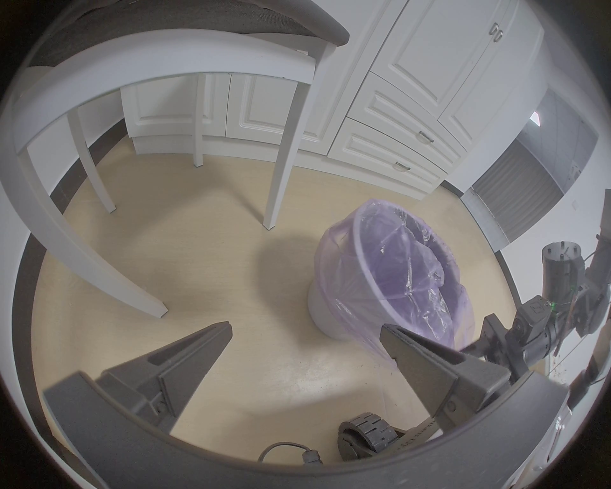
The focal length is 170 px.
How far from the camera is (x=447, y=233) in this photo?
888 millimetres

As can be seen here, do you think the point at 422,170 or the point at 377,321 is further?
the point at 422,170

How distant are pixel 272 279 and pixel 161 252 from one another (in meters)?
0.278

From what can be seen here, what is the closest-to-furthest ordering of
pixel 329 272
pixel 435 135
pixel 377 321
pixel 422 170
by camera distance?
pixel 377 321, pixel 329 272, pixel 435 135, pixel 422 170

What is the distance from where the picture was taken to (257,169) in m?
0.580

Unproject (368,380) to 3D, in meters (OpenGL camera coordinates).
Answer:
(0.149, -0.320, -0.305)

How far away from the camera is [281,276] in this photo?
0.386 m

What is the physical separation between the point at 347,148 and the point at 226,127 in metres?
0.474

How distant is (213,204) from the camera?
43.3 cm

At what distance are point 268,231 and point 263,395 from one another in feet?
1.258

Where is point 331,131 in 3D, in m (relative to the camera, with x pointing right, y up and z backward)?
(0.098, 0.427, -0.539)

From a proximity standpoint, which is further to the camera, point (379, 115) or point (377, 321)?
point (379, 115)

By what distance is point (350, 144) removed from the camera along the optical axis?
596mm

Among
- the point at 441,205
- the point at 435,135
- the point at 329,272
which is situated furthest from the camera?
the point at 441,205

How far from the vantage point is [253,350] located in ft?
0.923

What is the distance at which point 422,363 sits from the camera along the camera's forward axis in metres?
0.052

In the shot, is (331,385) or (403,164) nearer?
(331,385)

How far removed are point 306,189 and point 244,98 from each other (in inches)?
15.05

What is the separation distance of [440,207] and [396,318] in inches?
57.85

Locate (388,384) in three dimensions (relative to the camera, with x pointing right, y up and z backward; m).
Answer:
(0.211, -0.352, -0.310)

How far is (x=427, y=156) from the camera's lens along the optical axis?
0.647m

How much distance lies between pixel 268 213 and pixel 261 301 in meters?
0.209

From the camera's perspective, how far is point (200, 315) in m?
0.281
